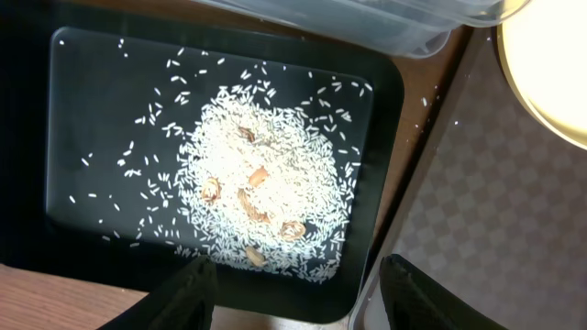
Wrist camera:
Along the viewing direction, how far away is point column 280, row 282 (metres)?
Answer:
I'd estimate 0.243 metres.
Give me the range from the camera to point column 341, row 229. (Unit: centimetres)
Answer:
Roughly 23.8 centimetres.
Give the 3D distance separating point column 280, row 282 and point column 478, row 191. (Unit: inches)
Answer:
Roughly 6.8 inches.
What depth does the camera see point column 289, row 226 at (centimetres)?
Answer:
About 23.6 centimetres.
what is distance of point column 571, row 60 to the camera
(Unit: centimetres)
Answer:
20.9 centimetres.
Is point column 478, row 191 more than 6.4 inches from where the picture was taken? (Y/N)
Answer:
Y
